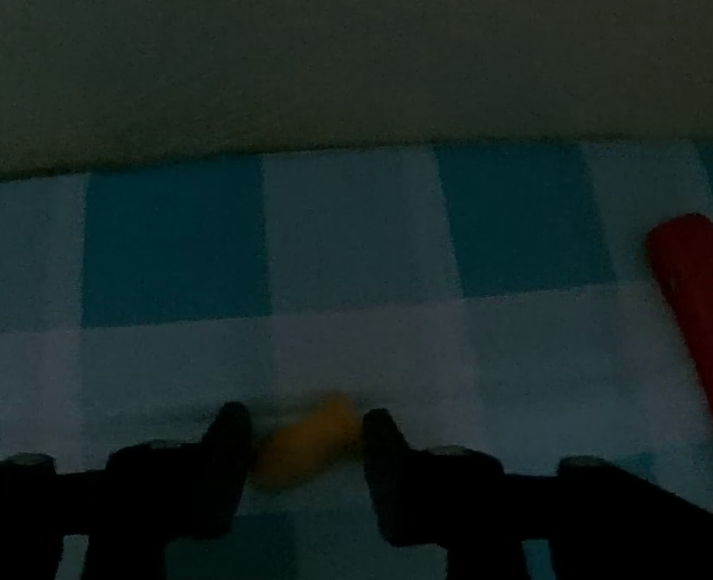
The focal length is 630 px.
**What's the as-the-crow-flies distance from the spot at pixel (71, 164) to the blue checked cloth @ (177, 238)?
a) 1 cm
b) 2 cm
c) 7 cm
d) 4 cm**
d) 4 cm

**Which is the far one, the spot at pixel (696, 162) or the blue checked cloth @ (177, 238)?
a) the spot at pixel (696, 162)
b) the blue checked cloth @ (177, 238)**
a) the spot at pixel (696, 162)

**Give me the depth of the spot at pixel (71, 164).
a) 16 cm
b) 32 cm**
a) 16 cm

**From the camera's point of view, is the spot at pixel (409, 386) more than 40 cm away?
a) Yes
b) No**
b) No

